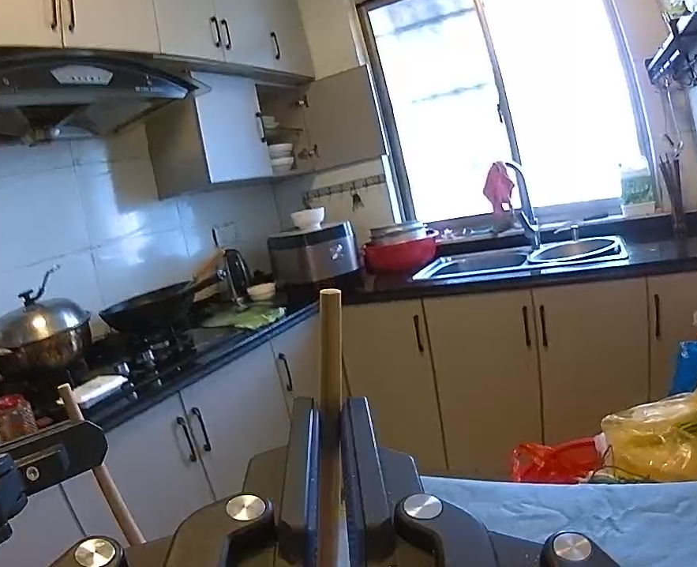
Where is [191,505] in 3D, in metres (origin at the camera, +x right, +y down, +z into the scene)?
(-0.398, 0.574, 1.108)

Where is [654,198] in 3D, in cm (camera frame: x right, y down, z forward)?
(122.0, -33.4, 162.6)

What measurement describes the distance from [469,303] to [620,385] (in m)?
0.567

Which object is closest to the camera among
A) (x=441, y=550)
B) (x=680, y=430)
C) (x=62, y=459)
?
(x=441, y=550)

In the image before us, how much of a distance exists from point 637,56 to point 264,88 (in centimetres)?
161.2

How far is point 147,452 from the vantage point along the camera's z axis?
101.3 centimetres

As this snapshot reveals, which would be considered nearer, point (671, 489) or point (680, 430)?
point (671, 489)

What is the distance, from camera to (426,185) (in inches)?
86.55

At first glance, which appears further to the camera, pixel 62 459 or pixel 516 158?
pixel 516 158

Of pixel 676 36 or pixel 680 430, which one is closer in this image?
pixel 680 430

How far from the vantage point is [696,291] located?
1.151 metres

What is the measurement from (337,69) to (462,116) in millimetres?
610

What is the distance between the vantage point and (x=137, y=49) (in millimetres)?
1246

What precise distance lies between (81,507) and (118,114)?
116.7 cm

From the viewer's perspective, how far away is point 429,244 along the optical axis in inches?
75.41

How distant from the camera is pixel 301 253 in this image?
66.44 inches

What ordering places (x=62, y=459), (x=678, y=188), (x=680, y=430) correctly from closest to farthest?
(x=62, y=459), (x=680, y=430), (x=678, y=188)

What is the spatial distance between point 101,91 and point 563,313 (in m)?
1.458

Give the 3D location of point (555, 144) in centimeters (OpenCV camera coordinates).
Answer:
(87.2, -58.0, 184.4)

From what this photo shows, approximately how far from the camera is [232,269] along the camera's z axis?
1888mm

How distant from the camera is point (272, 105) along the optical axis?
2.157m

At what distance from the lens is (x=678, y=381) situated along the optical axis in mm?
832

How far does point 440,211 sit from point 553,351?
97.9 cm
